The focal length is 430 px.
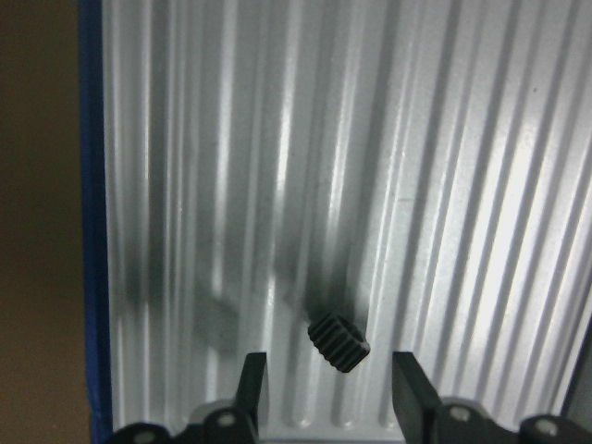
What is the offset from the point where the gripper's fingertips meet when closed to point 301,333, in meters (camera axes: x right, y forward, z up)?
(-0.011, 0.006, 0.015)

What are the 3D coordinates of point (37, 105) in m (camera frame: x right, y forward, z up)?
(-0.083, 0.137, 0.037)

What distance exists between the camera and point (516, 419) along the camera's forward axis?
0.187 m

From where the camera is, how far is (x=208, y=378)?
0.169 meters

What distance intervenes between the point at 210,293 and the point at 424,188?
0.284 ft

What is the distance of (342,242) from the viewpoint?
0.516 ft

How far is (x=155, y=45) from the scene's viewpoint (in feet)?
0.437

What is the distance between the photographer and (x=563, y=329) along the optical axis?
0.176 meters

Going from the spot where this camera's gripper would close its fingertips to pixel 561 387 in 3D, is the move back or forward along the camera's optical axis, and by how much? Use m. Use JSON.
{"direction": "forward", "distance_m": 0.024}

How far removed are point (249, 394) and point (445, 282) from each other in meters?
0.085

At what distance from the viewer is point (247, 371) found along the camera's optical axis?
5.55 inches

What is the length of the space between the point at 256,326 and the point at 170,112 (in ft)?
0.274

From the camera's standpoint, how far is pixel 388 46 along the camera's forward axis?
139 mm

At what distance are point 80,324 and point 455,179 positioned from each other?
0.482 feet

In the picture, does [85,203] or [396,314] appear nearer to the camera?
[85,203]

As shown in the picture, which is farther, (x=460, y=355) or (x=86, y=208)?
(x=460, y=355)

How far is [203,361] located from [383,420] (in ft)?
0.261

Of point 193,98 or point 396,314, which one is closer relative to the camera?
point 193,98

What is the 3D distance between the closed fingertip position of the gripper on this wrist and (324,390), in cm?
1.8

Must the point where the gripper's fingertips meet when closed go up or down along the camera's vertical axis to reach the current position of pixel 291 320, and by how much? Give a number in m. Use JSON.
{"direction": "up", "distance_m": 0.020}

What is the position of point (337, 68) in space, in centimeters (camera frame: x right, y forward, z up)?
(1.3, 14.0, 5.0)

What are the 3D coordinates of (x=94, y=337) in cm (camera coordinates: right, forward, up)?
(-7.6, 16.1, -4.3)

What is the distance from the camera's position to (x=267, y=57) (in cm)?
13.7

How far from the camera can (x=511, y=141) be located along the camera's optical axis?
0.497 feet

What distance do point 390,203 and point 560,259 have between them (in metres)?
0.072
